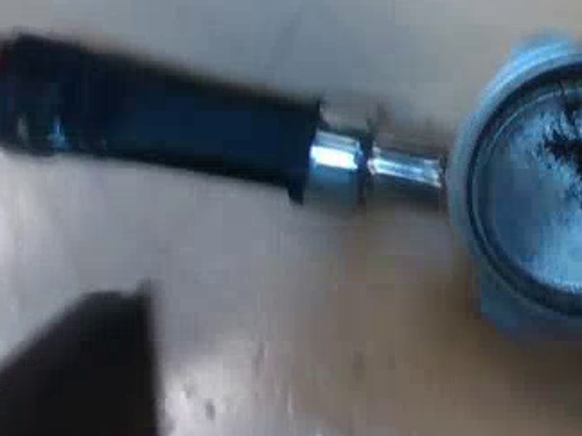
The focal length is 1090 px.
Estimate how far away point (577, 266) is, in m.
0.243
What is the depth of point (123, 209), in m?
0.259
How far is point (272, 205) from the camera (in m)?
0.258
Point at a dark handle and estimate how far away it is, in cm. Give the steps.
Pixel: (67, 99)
Endpoints: (143, 161), (164, 70)
Span in pixels = √((164 − 143)² + (161 − 70)²) = 93 px
Real span ≈ 2.0 cm
Distance = focal length × real span ÷ span in pixels = 1090 × 2.0 ÷ 93 = 23.4 cm
